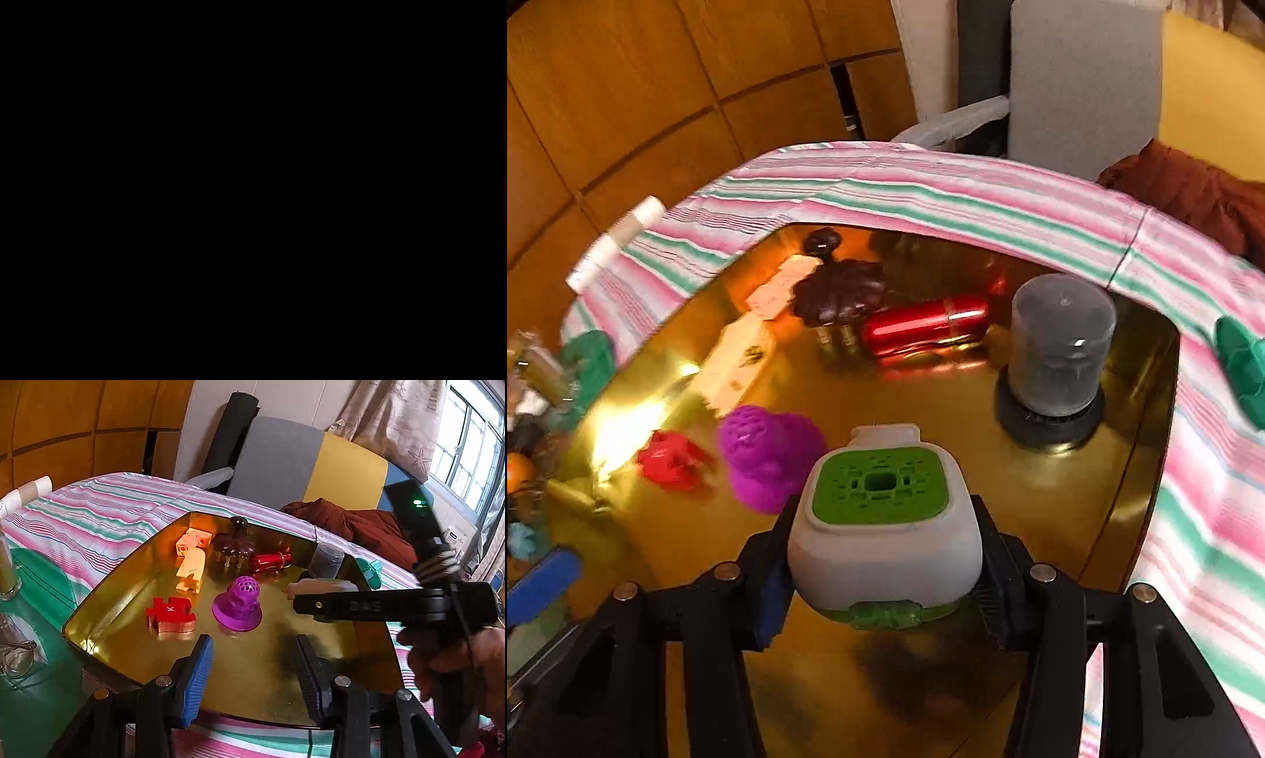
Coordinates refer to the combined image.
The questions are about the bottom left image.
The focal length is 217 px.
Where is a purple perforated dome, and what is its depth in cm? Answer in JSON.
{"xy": [238, 603], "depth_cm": 21.2}
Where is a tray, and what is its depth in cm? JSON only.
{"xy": [117, 618], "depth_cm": 18.5}
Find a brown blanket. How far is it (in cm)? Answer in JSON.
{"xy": [345, 523], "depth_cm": 55.8}
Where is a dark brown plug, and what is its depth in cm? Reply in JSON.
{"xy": [233, 544], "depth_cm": 28.8}
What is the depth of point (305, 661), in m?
0.092
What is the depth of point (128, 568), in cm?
19.4
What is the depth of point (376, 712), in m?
0.060
